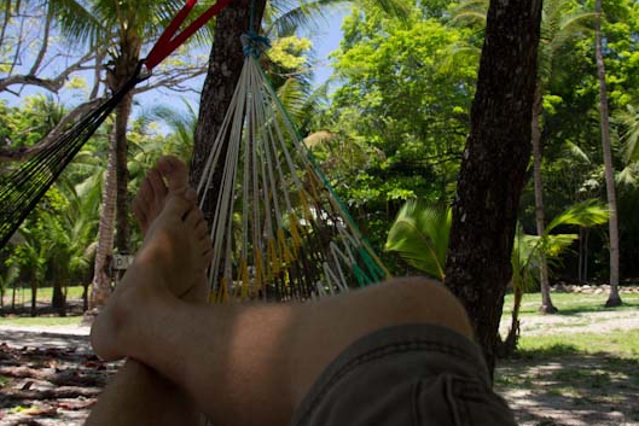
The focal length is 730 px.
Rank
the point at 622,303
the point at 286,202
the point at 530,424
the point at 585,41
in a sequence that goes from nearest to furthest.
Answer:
1. the point at 286,202
2. the point at 530,424
3. the point at 622,303
4. the point at 585,41

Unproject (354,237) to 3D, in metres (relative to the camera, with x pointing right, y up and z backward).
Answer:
(0.08, -0.05, -1.62)

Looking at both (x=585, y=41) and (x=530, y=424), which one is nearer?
(x=530, y=424)

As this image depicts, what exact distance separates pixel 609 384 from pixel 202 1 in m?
5.50

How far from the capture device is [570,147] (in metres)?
15.9

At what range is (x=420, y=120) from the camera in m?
13.3

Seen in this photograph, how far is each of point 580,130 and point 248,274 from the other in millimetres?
15759

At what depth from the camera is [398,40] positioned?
516 inches

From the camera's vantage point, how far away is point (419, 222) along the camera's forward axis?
17.3ft

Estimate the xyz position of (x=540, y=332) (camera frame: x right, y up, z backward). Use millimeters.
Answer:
(2319, -1254, -7606)

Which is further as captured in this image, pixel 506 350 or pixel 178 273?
pixel 506 350

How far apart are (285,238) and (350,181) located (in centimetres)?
1097

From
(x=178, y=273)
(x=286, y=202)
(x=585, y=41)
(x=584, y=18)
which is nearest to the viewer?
(x=178, y=273)

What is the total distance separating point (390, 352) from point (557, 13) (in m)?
10.1

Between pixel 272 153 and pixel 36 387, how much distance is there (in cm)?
227

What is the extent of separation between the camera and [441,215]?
5265 mm

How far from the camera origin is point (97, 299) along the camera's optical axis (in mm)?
7338

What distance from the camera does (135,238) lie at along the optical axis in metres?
15.3

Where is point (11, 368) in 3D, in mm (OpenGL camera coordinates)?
(-1653, -836, -3970)

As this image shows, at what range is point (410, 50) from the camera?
13078mm

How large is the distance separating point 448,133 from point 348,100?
2.00 meters

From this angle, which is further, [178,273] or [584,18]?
[584,18]

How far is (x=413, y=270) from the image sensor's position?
22.5 ft
